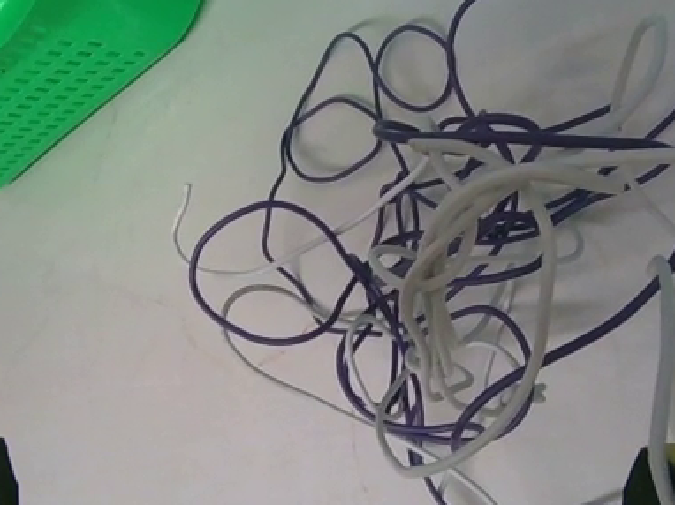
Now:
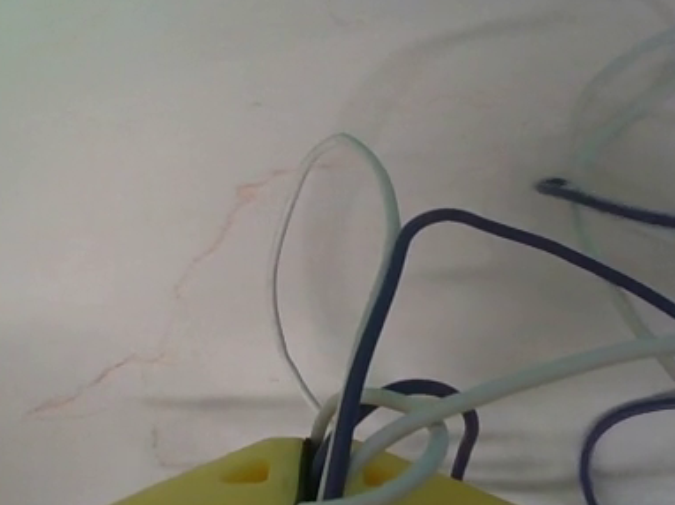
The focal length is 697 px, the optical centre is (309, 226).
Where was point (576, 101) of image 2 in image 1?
[601, 90]
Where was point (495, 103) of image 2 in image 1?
[549, 102]
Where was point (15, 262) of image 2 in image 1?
[249, 264]
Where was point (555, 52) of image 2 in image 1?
[583, 63]
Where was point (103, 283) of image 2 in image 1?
[306, 267]
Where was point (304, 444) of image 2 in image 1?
on the gripper
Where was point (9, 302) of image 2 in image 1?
[245, 293]
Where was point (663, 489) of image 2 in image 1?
out of view
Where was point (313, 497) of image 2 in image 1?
on the gripper
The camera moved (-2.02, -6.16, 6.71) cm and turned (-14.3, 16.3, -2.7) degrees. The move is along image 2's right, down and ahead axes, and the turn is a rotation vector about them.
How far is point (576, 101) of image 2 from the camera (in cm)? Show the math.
Same point in image 1: (601, 90)
Lens distortion: small
Without the rotation = (601, 90) rotated by (14.3, -16.3, 2.7) degrees = (410, -76)
Parallax in y = -76 - 101 = -177 px
Pixels from centre = -76 - 226 = -302 px
Depth = (focal length · move down - pixels from centre · move ahead) / parallax = (697 · (-6.16) - (-302) · 6.71) / (-177) = (-4293.52 - (-2026.42)) / (-177) = -2267.1 / (-177) = 12.8 cm
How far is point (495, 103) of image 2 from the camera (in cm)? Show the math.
Same point in image 1: (549, 102)
Lens distortion: small
Without the rotation = (549, 102) rotated by (14.3, -16.3, 2.7) degrees = (361, -70)
Parallax in y = -70 - 103 = -173 px
Pixels from centre = -70 - 226 = -296 px
Depth = (focal length · move down - pixels from centre · move ahead) / parallax = (697 · (-6.16) - (-296) · 6.71) / (-173) = (-4293.52 - (-1986.16)) / (-173) = -2307.36 / (-173) = 13.3 cm
